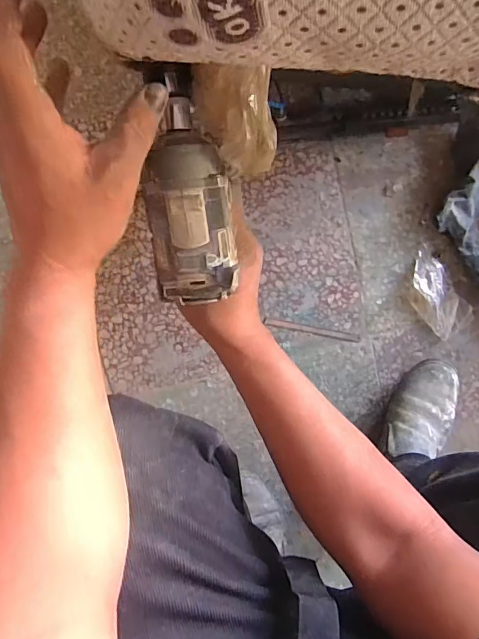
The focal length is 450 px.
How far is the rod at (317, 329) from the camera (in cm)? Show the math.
Edge pixels: (264, 321), (360, 339)
Physical span ~ 15.0 cm
Span in the image = sqrt((360 - 264)**2 + (339 - 321)**2) = 98 px
Distance from the camera = focal length * physical span / span in the image = 450 * 15.0 / 98 = 68.9 cm
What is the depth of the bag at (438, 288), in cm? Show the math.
Edge pixels: (420, 246), (470, 321)
Physical span ~ 13.8 cm
Span in the image = sqrt((470 - 420)**2 + (321 - 246)**2) = 90 px
Distance from the camera = focal length * physical span / span in the image = 450 * 13.8 / 90 = 69.0 cm
